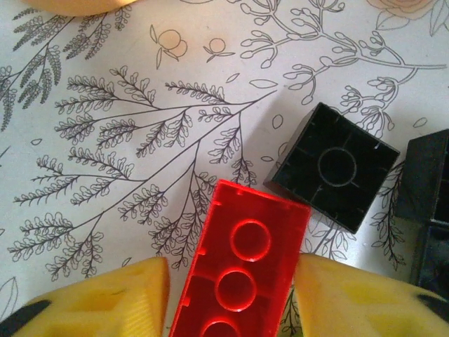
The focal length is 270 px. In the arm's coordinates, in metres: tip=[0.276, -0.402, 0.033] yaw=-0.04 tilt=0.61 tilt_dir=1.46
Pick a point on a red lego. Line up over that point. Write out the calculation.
Red lego: at (242, 274)
Spot straight below the gripper: (232, 269)
Gap right in the picture ≈ 0.003 m
Gap up in the picture ≈ -0.001 m
Picture right, in the arm's axes = (cos(yaw), sin(yaw)) = (cos(-0.04), sin(-0.04)) = (0.999, -0.040)
Picture up, in the arm's axes = (-sin(yaw), cos(yaw)) = (0.040, 0.999)
Move = gap right · picture right + gap up · picture up = 0.003 · (0.999, -0.040) + (-0.001) · (0.040, 0.999) = (0.003, -0.001) m
Target = tip + move = (0.276, -0.402) + (0.003, -0.001) = (0.279, -0.403) m
Length of the move = √(0.003² + (-0.001)²) = 0.003 m
Already lined up (within 0.02 m)? 0.003 < 0.02, so yes
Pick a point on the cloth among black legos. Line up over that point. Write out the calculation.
Cloth among black legos: at (210, 77)
Spot straight below the gripper: (232, 269)
Gap right in the picture ≈ -0.007 m
Gap up in the picture ≈ 0.075 m
Picture right, in the arm's axes = (cos(yaw), sin(yaw)) = (cos(-0.04), sin(-0.04)) = (0.999, -0.040)
Picture up, in the arm's axes = (-sin(yaw), cos(yaw)) = (0.040, 0.999)
Move = gap right · picture right + gap up · picture up = -0.007 · (0.999, -0.040) + 0.075 · (0.040, 0.999) = (-0.004, 0.075) m
Target = tip + move = (0.276, -0.402) + (-0.004, 0.075) = (0.272, -0.327) m
Length of the move = √((-0.004)² + 0.075²) = 0.075 m
Already lined up (within 0.02 m)? 0.075 ≥ 0.02, so no
